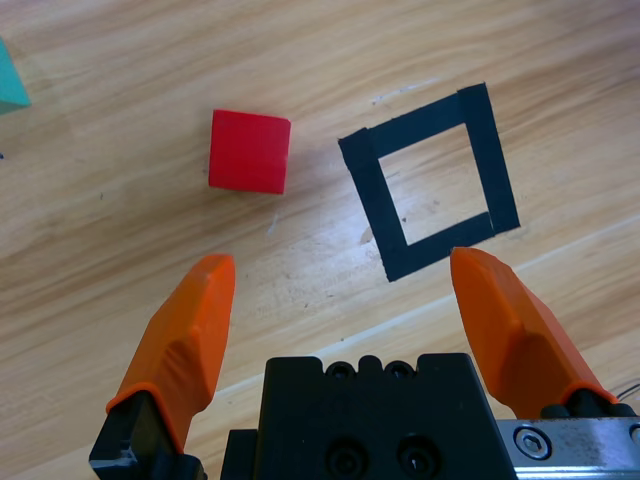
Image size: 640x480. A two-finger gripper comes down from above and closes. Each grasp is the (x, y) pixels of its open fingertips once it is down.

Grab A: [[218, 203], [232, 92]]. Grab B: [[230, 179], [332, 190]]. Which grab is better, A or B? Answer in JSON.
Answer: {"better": "A", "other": "finger_hits_object"}

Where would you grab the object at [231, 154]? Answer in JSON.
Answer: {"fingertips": [[198, 146], [304, 159]]}

